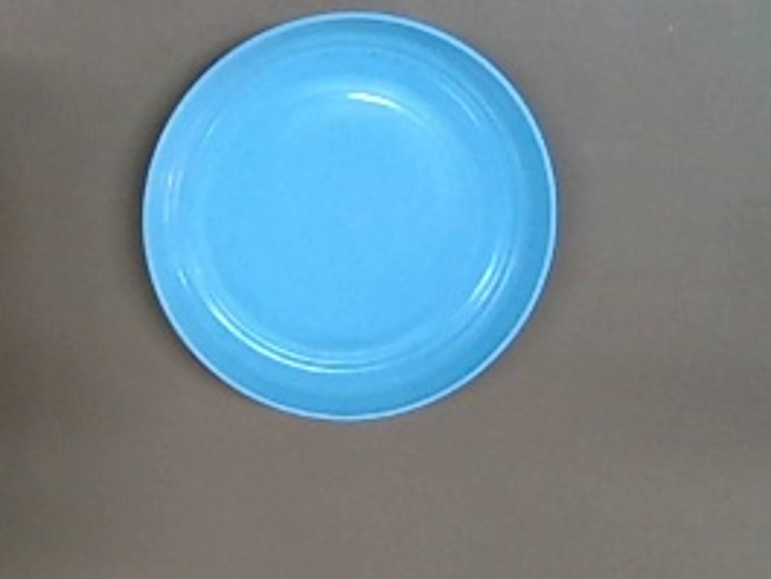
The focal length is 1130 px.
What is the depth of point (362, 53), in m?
0.536
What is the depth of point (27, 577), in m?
0.591
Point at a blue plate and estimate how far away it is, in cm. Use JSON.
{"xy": [350, 181], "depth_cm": 55.3}
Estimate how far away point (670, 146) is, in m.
0.563
